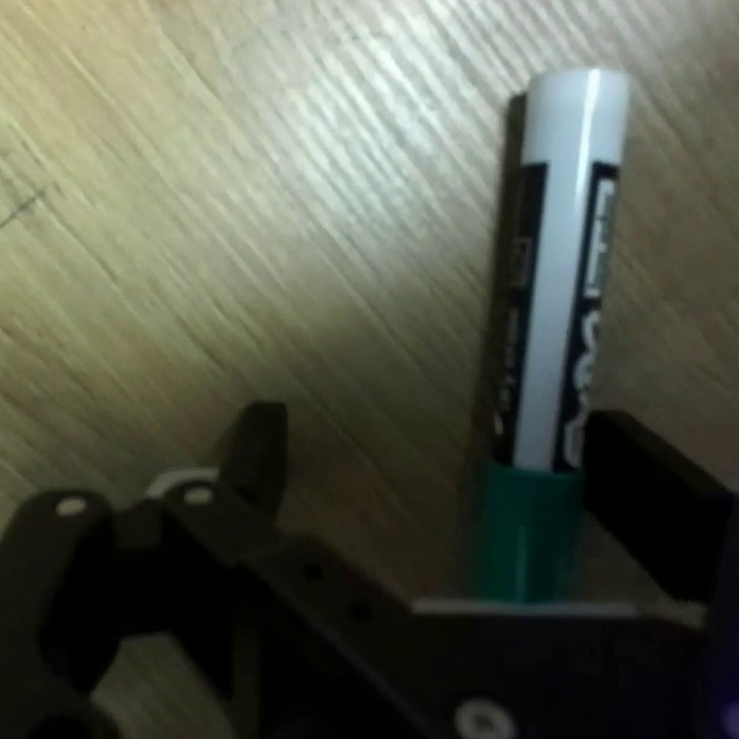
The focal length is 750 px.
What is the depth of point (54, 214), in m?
0.160
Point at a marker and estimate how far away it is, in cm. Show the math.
Location: (576, 111)
Edge pixels: (506, 329), (596, 339)
Size in the image = sqrt((596 - 506)^2 + (339 - 329)^2) = 91 px
Real size: about 1.7 cm
Distance = focal length * real size / size in the image = 750 * 1.7 / 91 = 14.0 cm
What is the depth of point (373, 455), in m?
0.165
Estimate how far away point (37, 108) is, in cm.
15.7
